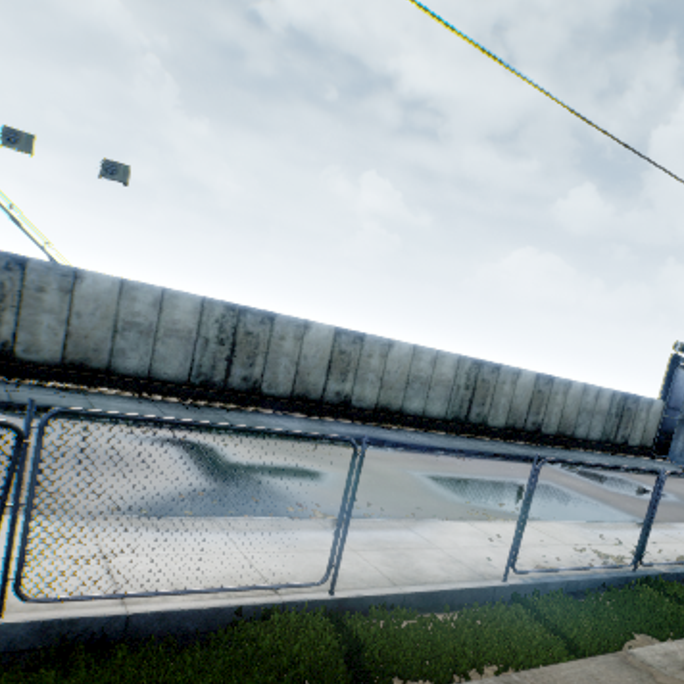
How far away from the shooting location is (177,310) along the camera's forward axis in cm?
2011

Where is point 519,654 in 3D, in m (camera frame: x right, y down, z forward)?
(2.27, 4.00, 7.24)

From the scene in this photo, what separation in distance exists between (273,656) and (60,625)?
7.22ft

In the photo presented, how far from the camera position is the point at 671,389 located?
3358 cm

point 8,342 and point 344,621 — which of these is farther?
point 8,342

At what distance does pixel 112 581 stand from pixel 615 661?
651 centimetres

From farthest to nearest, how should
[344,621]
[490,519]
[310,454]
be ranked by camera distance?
[310,454]
[490,519]
[344,621]

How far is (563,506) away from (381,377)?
914 cm

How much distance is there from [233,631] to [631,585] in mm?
8190

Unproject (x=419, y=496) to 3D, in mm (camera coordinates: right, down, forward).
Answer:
(1983, 3932, 14973)

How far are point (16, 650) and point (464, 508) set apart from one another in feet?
35.1

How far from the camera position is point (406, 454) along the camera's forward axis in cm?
2029

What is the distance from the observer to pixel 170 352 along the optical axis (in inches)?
793

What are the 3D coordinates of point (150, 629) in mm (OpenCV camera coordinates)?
(-2116, 3227, 6740)

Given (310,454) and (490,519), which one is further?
(310,454)

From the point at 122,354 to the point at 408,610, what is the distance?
1377 centimetres

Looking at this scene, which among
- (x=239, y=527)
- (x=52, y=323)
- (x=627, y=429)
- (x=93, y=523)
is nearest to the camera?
(x=93, y=523)

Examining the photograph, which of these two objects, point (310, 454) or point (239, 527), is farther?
point (310, 454)

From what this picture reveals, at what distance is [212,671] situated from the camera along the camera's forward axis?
5929mm

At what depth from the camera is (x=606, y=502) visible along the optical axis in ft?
62.7

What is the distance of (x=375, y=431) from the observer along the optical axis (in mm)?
22529

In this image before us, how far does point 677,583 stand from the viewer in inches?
468

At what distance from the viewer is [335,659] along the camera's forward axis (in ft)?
20.7
